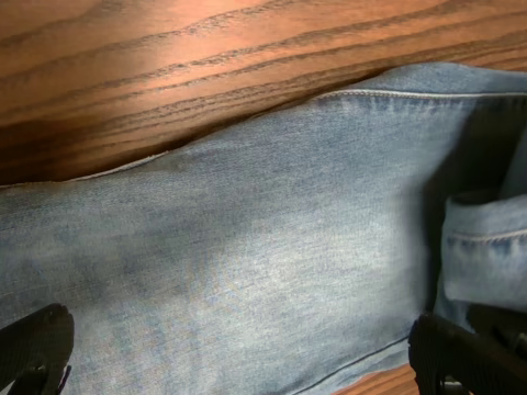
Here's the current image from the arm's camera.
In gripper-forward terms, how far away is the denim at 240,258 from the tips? roughly 4.3 in
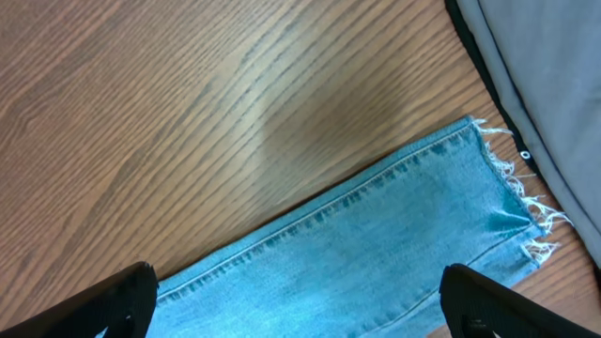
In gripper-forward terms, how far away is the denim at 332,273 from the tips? roughly 6.2 in
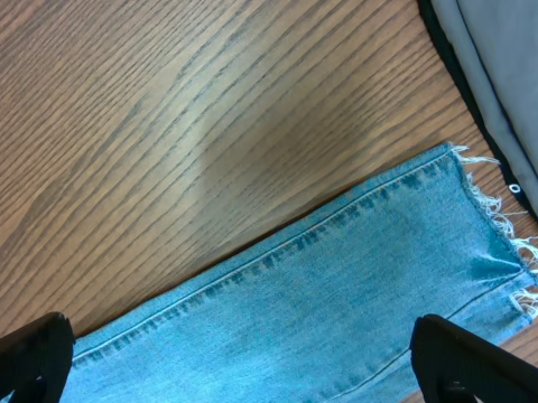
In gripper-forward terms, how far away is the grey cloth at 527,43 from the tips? roughly 7.1 in
